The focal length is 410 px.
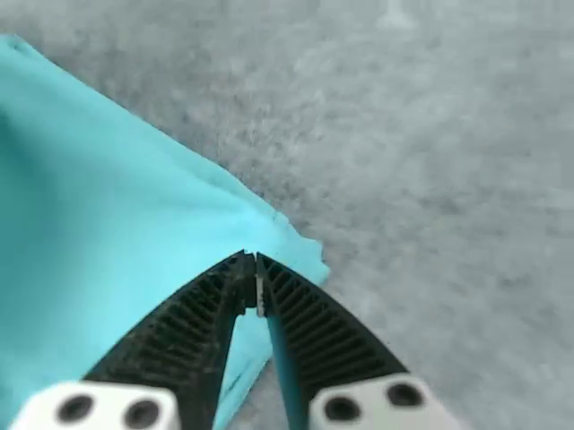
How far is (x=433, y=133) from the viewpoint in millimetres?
186

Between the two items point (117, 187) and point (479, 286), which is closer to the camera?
point (117, 187)

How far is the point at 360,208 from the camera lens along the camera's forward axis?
0.619 feet

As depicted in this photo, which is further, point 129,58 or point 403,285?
point 403,285

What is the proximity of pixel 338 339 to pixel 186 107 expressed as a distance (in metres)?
0.116

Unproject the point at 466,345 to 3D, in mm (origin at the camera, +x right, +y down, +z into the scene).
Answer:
(94, 69, 209)

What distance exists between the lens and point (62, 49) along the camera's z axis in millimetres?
160

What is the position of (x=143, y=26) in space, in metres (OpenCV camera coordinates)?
(-0.055, -0.073, 0.162)

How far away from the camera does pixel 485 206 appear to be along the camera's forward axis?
7.70 inches

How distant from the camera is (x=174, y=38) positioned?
0.164 meters

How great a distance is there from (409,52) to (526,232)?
105 millimetres

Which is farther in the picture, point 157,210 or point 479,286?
point 479,286

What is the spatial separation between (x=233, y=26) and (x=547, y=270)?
0.191 m

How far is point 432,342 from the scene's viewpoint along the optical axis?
0.677 feet

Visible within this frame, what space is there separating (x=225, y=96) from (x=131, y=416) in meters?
0.129

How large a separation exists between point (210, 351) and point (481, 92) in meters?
0.164

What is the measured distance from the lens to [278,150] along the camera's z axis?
178 mm

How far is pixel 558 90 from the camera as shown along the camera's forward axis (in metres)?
0.189

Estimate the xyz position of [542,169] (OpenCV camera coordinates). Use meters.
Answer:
(0.124, -0.019, 0.196)

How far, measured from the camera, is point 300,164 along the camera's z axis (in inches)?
7.11

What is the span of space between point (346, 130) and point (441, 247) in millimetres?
74
